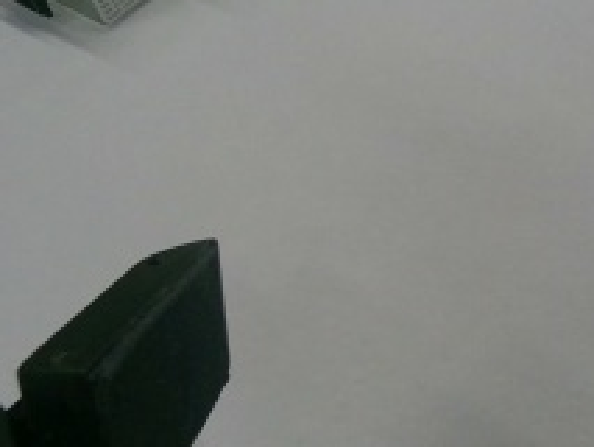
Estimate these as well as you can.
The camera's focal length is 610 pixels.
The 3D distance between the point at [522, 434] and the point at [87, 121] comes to 18.4 cm.
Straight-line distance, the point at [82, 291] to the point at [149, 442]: 12.8 cm.
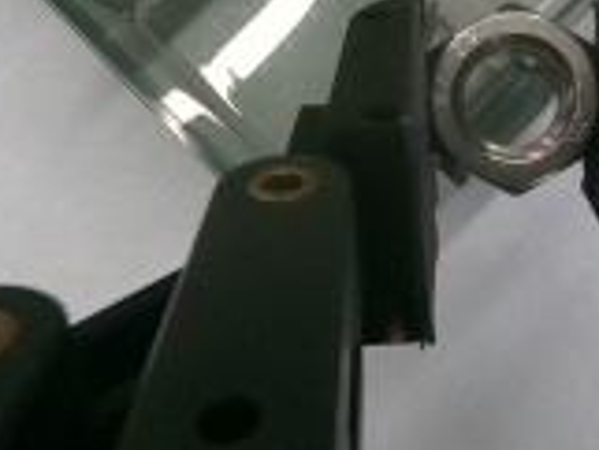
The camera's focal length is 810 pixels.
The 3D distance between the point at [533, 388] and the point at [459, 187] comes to 4.6 cm.
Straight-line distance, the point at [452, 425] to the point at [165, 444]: 12.8 cm.
